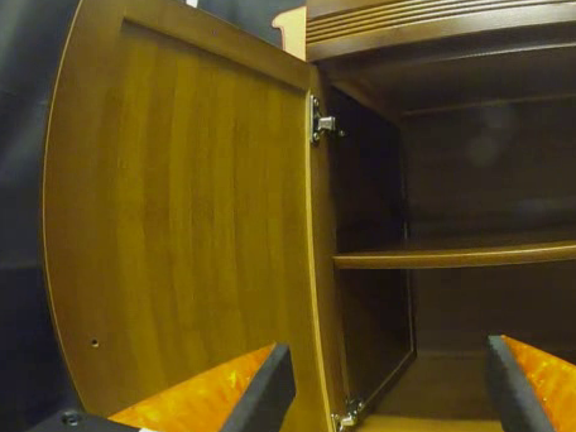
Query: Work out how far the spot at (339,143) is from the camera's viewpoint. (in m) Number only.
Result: 0.464
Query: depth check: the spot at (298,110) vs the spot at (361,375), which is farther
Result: spot at (361,375)
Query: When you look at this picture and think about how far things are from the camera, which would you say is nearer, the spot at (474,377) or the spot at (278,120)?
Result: spot at (278,120)
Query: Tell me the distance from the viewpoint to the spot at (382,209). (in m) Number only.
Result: 0.597
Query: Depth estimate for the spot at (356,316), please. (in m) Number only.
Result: 0.495
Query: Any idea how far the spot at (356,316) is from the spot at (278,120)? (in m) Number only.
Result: 0.294
